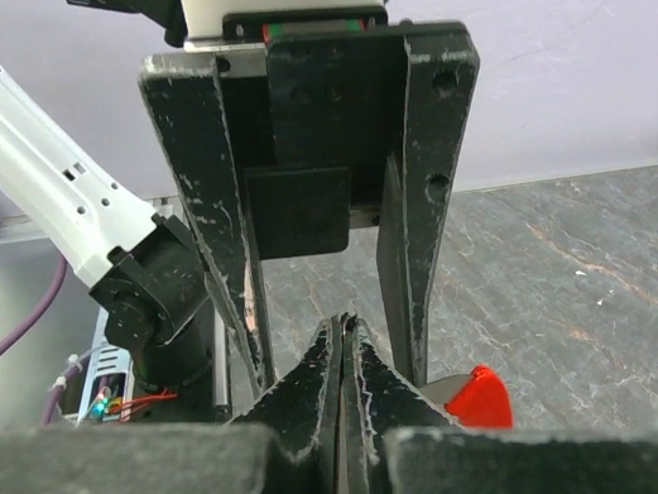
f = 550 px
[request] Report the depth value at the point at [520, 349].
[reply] About 50.3cm from the camera.
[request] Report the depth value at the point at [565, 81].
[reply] About 73.8cm from the camera.
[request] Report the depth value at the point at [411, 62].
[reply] About 15.2cm from the camera.
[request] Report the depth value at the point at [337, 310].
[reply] About 55.8cm from the camera.
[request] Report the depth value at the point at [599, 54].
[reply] About 72.2cm from the camera.
